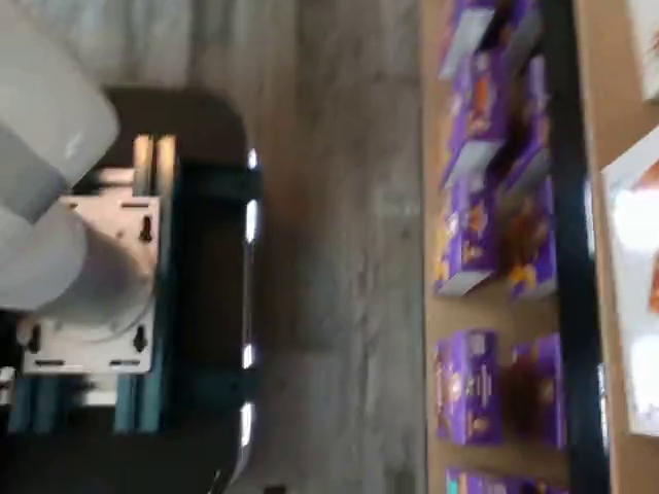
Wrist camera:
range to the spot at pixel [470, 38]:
37.8 inches.
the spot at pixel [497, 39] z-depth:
41.0 inches.
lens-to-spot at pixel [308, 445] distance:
39.8 inches.
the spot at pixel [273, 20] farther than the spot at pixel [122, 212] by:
20.8 inches.
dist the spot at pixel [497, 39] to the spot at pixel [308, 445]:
29.1 inches.
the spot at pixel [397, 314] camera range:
41.8 inches.
